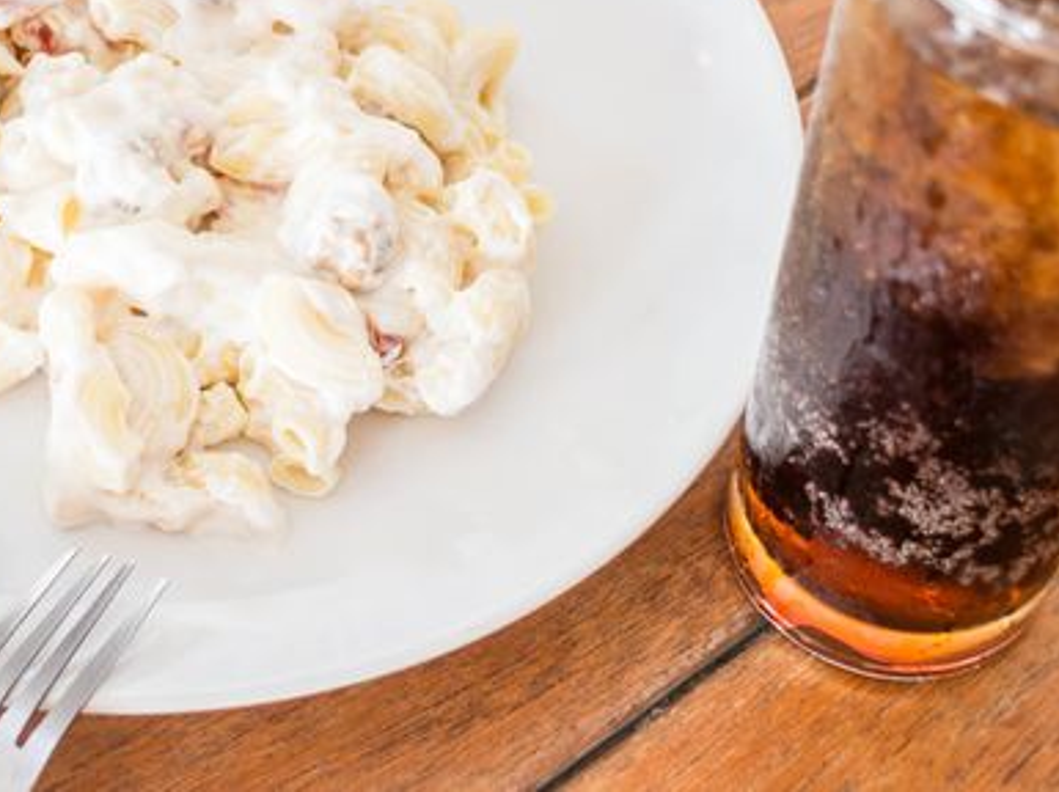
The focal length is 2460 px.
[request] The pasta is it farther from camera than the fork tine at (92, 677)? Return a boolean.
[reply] true
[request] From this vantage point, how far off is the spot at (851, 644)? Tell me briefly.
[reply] The depth is 0.511 m.
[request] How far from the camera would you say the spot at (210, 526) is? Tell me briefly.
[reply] 0.517 m.
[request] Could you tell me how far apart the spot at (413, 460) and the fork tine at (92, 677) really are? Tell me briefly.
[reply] Around 0.094 m.
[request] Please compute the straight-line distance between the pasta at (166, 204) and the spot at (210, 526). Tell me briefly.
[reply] The distance is about 0.081 m.
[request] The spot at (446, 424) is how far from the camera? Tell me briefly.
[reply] Estimated at 0.543 m.
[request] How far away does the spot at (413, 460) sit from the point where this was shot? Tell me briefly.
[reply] Looks like 0.535 m.
